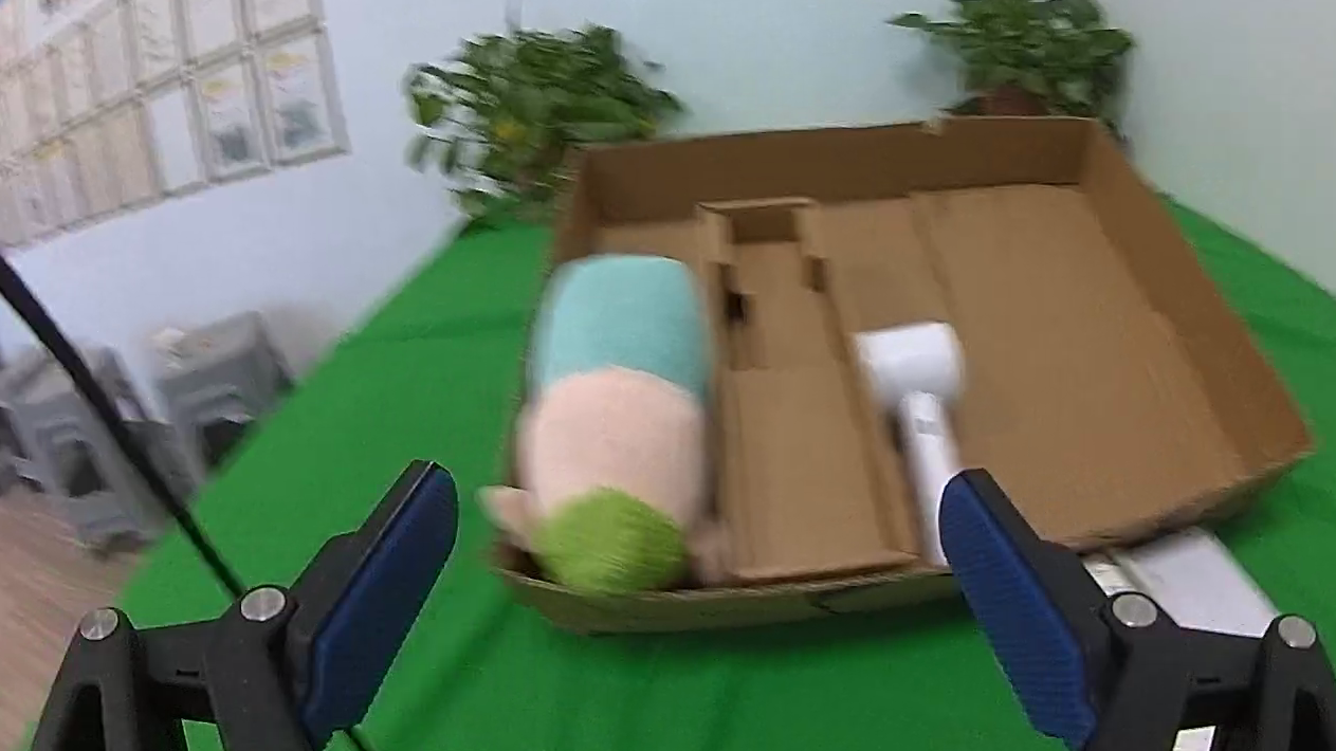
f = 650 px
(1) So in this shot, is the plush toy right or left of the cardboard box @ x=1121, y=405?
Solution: left
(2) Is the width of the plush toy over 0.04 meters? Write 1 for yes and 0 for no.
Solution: 1
